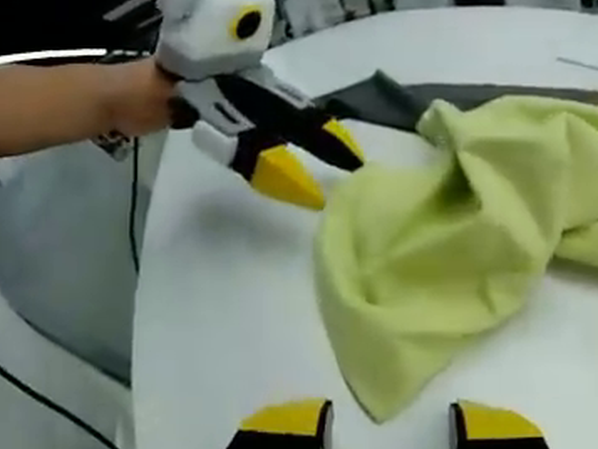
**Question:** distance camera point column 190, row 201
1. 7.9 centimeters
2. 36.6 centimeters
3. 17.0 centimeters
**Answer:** 2. 36.6 centimeters

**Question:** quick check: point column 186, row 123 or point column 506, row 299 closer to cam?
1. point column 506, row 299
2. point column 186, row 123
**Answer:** 1. point column 506, row 299

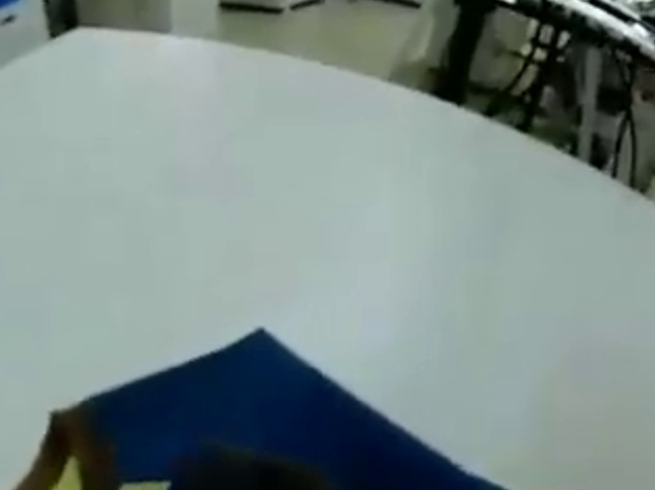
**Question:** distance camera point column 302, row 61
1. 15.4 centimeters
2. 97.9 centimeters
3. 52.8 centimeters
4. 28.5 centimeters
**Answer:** 3. 52.8 centimeters

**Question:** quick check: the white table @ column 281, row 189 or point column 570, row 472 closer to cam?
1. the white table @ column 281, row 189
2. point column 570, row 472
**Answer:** 2. point column 570, row 472

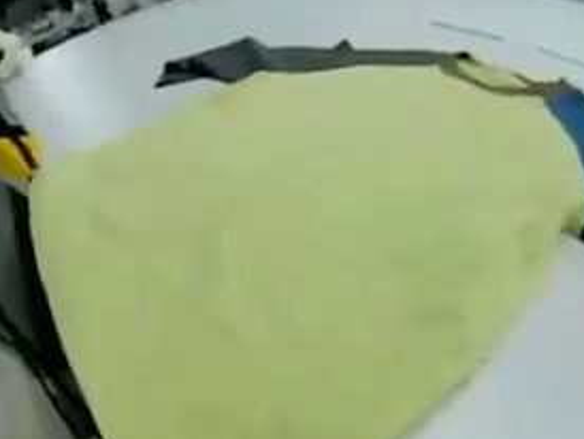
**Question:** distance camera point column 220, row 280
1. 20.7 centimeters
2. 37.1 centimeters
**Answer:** 1. 20.7 centimeters

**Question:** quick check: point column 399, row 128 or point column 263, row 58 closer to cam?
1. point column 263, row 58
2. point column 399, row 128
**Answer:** 2. point column 399, row 128

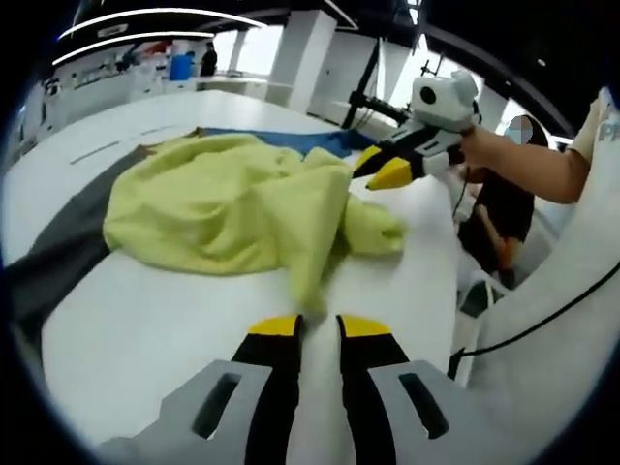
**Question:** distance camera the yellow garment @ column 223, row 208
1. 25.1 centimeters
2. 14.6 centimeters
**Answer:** 2. 14.6 centimeters

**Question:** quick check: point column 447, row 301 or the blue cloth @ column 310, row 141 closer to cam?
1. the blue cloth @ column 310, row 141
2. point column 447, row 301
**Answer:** 2. point column 447, row 301

